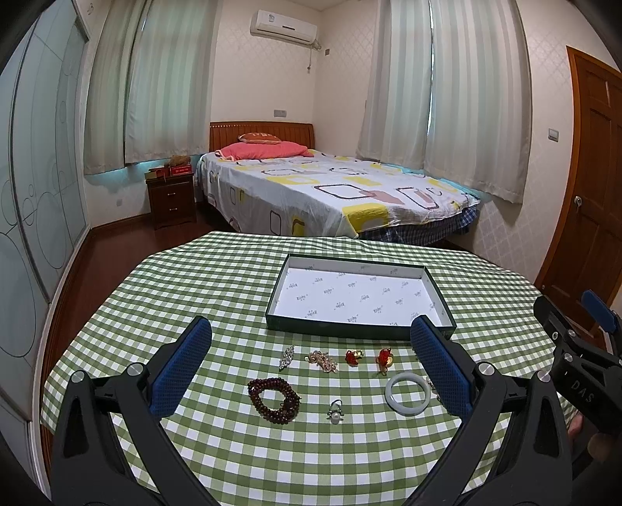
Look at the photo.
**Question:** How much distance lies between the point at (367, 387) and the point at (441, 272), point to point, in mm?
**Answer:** Around 414 mm

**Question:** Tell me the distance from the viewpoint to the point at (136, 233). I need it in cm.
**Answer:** Around 180.7 cm

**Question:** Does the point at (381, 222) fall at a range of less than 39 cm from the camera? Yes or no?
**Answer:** No

